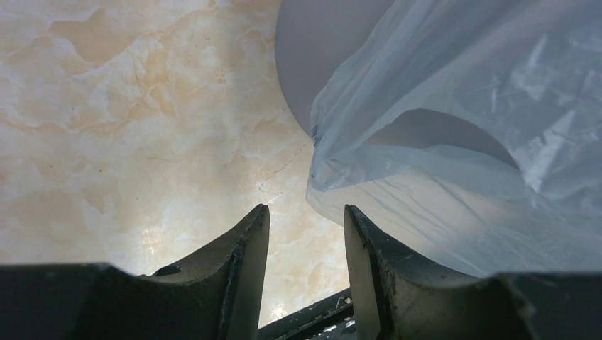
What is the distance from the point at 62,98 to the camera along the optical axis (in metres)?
0.181

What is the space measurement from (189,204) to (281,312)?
13.6 centimetres

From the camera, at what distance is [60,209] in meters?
0.188

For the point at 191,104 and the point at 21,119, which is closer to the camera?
the point at 21,119

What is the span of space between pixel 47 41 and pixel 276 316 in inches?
10.44

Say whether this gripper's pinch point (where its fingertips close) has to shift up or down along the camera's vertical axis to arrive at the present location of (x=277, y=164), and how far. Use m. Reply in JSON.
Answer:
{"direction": "up", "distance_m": 0.024}

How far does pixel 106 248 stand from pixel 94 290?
0.677ft

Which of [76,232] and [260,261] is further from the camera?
[76,232]

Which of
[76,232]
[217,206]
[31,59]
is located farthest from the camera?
[217,206]

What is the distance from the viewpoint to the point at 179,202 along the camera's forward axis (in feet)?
0.736

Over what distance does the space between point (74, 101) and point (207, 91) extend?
0.081 m

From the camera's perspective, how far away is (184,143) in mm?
221

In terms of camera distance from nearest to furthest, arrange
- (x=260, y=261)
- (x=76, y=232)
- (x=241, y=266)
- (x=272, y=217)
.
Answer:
(x=241, y=266)
(x=260, y=261)
(x=76, y=232)
(x=272, y=217)

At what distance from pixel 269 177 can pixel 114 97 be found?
0.408ft

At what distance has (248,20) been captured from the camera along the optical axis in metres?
0.234

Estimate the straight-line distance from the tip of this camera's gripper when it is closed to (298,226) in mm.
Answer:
137

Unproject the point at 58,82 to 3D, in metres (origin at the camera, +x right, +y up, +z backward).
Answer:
(-0.147, 0.052, -0.180)

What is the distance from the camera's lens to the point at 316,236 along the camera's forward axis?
29.4 centimetres

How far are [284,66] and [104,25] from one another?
0.404 feet

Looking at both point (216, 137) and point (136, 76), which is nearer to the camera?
point (136, 76)

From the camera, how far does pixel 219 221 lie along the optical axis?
242mm

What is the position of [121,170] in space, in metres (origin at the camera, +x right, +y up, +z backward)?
(-0.123, 0.000, -0.202)

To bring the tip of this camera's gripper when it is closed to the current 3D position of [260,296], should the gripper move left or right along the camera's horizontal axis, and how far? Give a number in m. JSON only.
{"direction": "left", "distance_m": 0.019}

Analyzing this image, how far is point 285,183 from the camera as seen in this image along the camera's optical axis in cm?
26.9

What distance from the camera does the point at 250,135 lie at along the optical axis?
24.7 centimetres

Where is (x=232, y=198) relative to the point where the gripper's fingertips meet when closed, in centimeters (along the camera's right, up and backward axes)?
(-5.9, -0.4, -9.6)

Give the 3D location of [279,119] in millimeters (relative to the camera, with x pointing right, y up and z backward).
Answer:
(-22, 43, -258)
